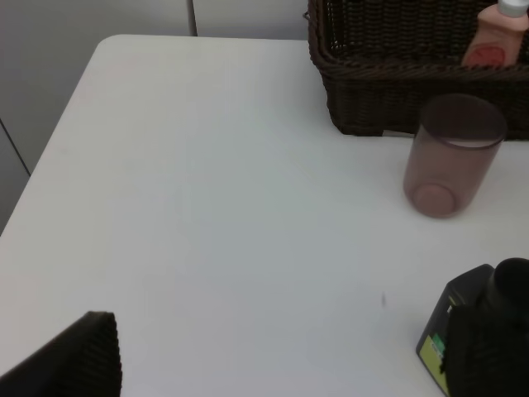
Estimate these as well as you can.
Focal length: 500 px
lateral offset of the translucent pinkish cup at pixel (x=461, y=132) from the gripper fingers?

15.2 centimetres to the right

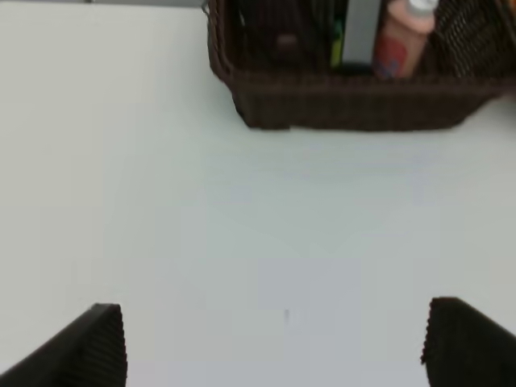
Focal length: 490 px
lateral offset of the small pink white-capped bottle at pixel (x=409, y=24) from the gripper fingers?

13.5 centimetres to the right

